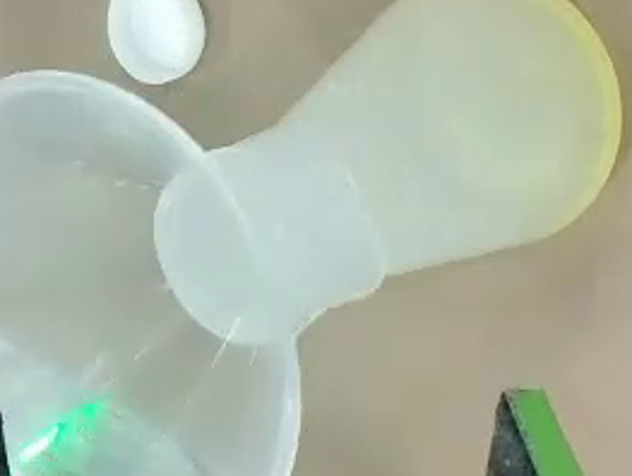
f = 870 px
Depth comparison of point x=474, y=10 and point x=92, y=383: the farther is point x=474, y=10.
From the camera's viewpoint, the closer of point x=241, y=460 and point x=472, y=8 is point x=241, y=460.
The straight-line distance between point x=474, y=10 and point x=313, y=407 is 22.7 centimetres.
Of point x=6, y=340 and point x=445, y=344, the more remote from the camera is point x=445, y=344.
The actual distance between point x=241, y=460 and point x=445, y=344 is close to 23.9 centimetres.
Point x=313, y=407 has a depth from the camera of 44.6 centimetres.
